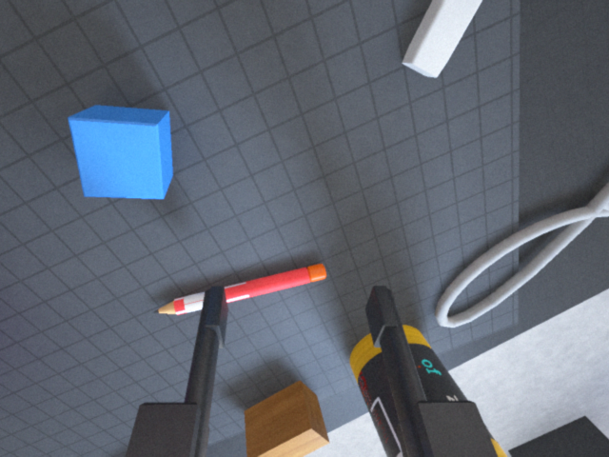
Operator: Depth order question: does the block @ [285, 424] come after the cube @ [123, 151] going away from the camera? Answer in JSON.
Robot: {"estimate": true}
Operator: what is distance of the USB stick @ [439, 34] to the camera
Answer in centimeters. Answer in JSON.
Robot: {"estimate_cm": 12.0}
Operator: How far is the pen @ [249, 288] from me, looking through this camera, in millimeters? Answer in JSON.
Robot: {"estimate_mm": 161}
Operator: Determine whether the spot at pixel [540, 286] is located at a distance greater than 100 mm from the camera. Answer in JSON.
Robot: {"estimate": true}
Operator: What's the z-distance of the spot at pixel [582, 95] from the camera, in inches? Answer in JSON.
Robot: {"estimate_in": 6.3}
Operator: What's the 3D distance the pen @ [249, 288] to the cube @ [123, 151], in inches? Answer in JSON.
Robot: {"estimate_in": 3.5}
